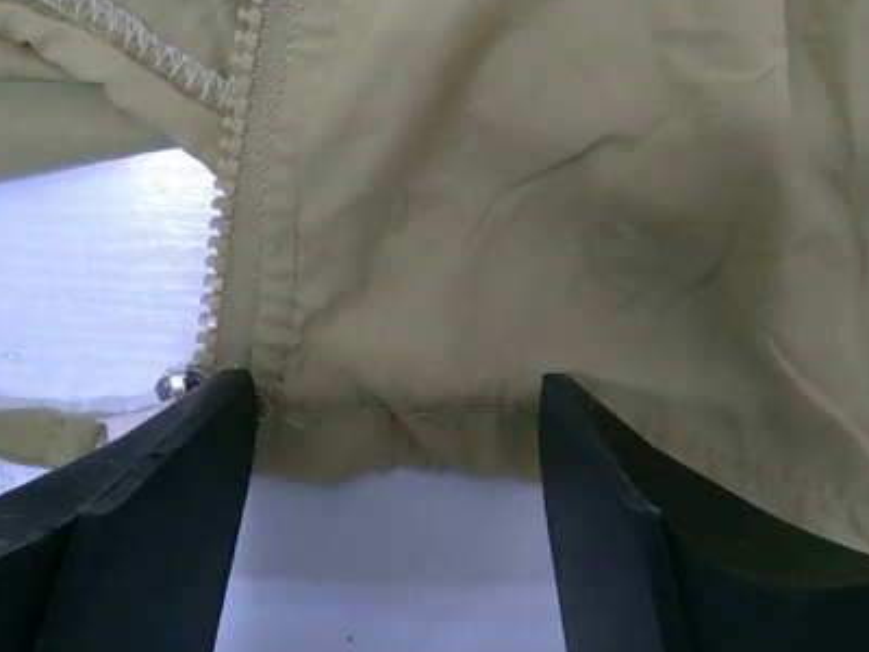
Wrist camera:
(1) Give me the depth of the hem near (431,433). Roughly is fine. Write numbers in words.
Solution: six inches
